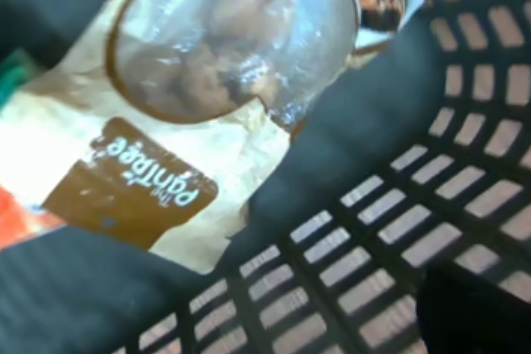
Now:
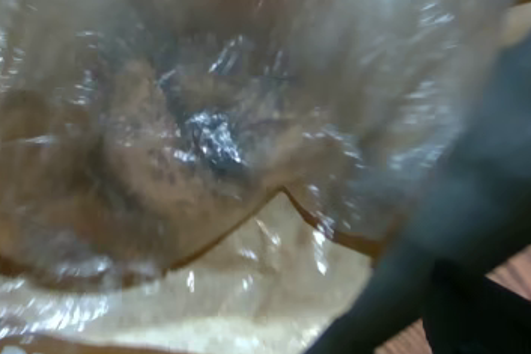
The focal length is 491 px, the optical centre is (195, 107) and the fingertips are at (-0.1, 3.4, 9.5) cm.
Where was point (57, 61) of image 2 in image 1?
[174, 35]
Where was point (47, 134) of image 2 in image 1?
[167, 59]
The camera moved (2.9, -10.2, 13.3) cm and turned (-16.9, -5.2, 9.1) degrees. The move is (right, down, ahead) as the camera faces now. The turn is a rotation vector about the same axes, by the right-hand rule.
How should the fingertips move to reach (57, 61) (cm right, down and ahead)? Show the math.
Match in image 1: (174, 35)
Lens distortion: small
Corrected for the turn = (174, 35) rotated by (16.9, 5.2, -9.1) degrees = (194, -123)
Parallax in y = -123 - 61 = -184 px
Pixels from centre = -123 - 107 = -230 px
Depth = (focal length * move down - pixels from centre * move ahead) / parallax = (491 * (-10.2) - (-230) * 13.3) / (-184) = (-5008.2 - (-3059)) / (-184) = -1949.2 / (-184) = 10.6 cm
Right of the camera = (x - centre x) * depth / focal length = (57 - 195) * 10.6 / 491 = -3.0 cm
Down from the camera = (y - centre y) * depth / focal length = (61 - 107) * 10.6 / 491 = -1.0 cm
From the fingertips = (right, down, depth) - fingertips = (-3.0, -1.0, 10.6) - (-0.1, 3.4, 9.5) = (-2.9, -4.4, 1.1) cm
Would the fingertips close on that exact spot? no
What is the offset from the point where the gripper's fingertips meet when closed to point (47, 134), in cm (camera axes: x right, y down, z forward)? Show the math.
Match in image 1: (167, 59)
Lens distortion: small
Corrected for the turn = (167, 59) rotated by (16.9, 5.2, -9.1) degrees = (191, -93)
Parallax in y = -93 - 134 = -227 px
Pixels from centre = -93 - 107 = -200 px
Depth = (focal length * move down - pixels from centre * move ahead) / parallax = (491 * (-10.2) - (-200) * 13.3) / (-227) = (-5008.2 - (-2660)) / (-227) = -2348.2 / (-227) = 10.3 cm
Right of the camera = (x - centre x) * depth / focal length = (47 - 195) * 10.3 / 491 = -3.1 cm
Down from the camera = (y - centre y) * depth / focal length = (134 - 107) * 10.3 / 491 = 0.6 cm
From the fingertips = (right, down, depth) - fingertips = (-3.1, 0.6, 10.3) - (-0.1, 3.4, 9.5) = (-3.0, -2.8, 0.8) cm
Would the fingertips close on that exact spot? no
